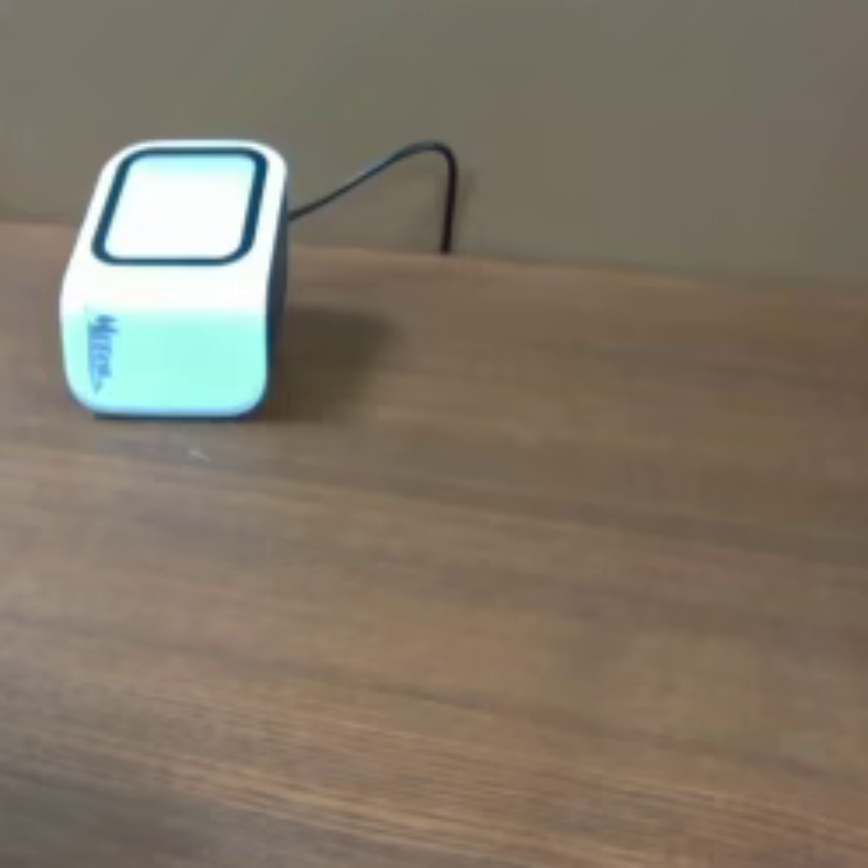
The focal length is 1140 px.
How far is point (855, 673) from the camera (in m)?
0.350
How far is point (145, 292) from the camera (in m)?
0.478
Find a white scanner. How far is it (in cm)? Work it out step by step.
Location: (173, 295)
Opposite edges: (64, 278), (285, 278)
Size in pixels = 285 - 64 = 221 px
Real size ≈ 9.4 cm
Depth = focal length · real size / size in pixels = 1140 · 9.4 / 221 = 48.5 cm
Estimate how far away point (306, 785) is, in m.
0.317
